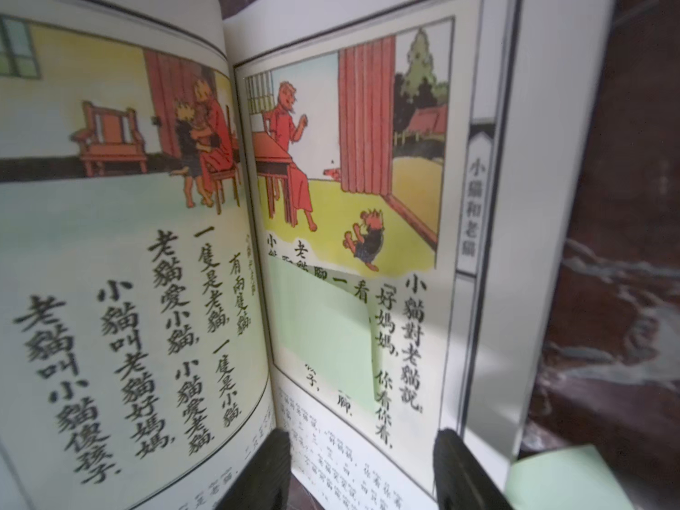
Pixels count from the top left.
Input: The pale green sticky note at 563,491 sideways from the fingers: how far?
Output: Just about 6.1 cm to the right.
